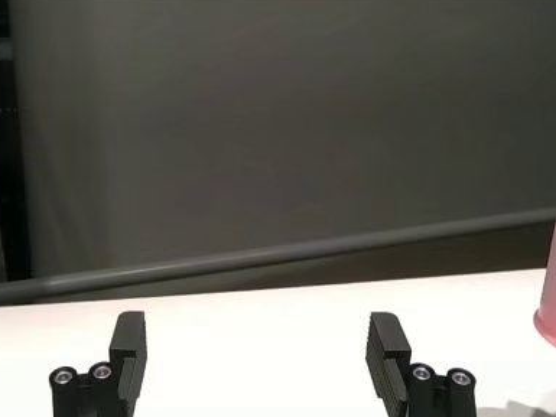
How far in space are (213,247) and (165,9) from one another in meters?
0.38

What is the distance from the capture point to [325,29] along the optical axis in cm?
83.6

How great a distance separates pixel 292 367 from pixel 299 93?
580mm

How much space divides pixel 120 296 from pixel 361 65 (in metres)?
0.52

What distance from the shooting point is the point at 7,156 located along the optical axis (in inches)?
30.69

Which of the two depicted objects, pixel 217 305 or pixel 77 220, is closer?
pixel 217 305

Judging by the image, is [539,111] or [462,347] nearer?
[462,347]

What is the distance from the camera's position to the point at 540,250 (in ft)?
3.96

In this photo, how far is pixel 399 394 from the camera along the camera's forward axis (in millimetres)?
142

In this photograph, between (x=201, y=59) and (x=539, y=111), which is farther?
(x=539, y=111)

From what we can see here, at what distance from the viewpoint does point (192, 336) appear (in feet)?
1.22

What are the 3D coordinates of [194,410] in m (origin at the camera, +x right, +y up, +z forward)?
(-0.046, -0.110, 0.312)

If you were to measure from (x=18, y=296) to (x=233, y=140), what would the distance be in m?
0.38

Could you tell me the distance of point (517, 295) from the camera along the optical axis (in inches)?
17.43

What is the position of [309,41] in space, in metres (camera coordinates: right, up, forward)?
(0.046, 0.249, 0.834)

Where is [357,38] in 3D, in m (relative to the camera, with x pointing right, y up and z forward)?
(0.120, 0.260, 0.861)

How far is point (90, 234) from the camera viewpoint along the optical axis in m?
0.84

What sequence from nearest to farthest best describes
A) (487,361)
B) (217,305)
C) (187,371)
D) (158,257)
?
1. (187,371)
2. (487,361)
3. (217,305)
4. (158,257)

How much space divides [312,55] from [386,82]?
0.14 metres

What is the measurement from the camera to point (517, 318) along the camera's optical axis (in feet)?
1.36

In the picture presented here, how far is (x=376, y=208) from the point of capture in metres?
1.01

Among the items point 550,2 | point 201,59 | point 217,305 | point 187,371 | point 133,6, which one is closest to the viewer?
point 187,371

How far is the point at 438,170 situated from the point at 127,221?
545mm
